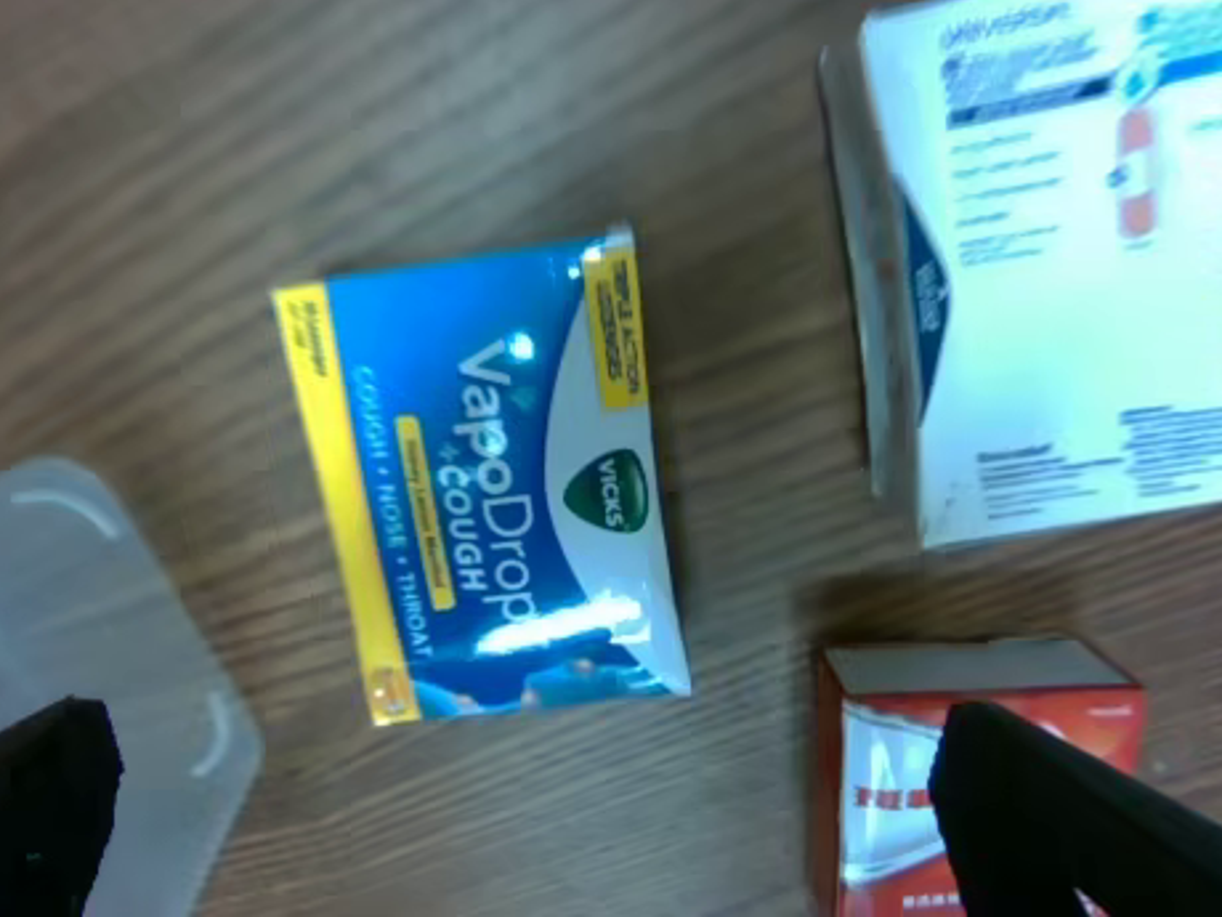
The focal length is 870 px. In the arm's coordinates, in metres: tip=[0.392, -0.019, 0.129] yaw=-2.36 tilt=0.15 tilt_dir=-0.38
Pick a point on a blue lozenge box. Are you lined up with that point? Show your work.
Blue lozenge box: at (471, 381)
Where the gripper would land: (542, 462)
Gap right in the image: about -0.016 m
Gap up in the image: about 0.018 m
Image right, in the arm's axes = (cos(yaw), sin(yaw)) = (cos(-2.36), sin(-2.36)) = (-0.710, -0.704)
Image up, in the arm's axes = (-sin(yaw), cos(yaw)) = (0.704, -0.710)
Move = gap right * image right + gap up * image up = -0.016 * (-0.710, -0.704) + 0.018 * (0.704, -0.710) = (0.024, -0.002) m
New position = tip + move = (0.392, -0.019) + (0.024, -0.002) = (0.416, -0.021) m
Length of the move = sqrt(0.024^2 + (-0.002)^2) = 0.024 m
Lined up (within 0.02 m)? 0.024 >= 0.02, so no
